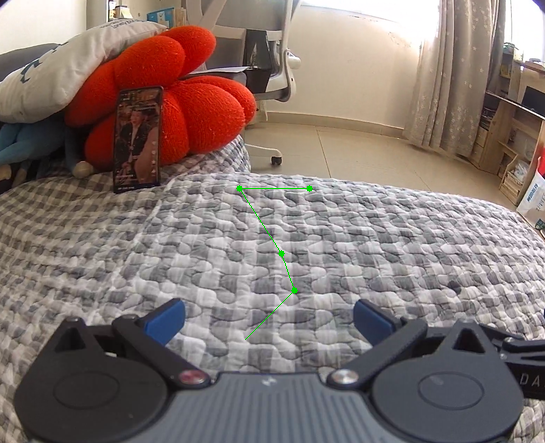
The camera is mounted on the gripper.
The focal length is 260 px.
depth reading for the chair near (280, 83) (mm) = 965
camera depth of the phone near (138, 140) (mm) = 341
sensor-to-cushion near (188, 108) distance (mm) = 393
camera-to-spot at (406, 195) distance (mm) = 366
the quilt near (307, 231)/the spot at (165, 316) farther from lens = quilt near (307, 231)
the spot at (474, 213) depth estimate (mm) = 341
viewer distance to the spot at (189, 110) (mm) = 393
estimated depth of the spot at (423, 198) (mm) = 364
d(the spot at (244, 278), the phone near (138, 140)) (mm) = 272
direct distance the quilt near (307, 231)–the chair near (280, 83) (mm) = 890
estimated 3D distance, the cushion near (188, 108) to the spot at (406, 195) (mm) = 377
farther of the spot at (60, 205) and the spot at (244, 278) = spot at (60, 205)
